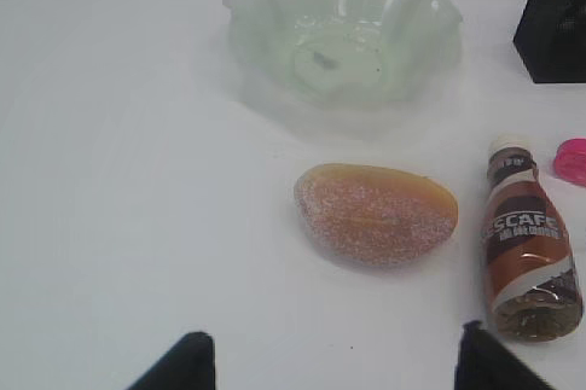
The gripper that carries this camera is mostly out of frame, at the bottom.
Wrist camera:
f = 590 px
Projected onto the approach axis, the distance from the fingertips to the bread at pixel (x=376, y=213) comes to 26.3 cm.
Measured from the fingertips, the toppled coffee at pixel (x=526, y=250) is 29.1 cm away.
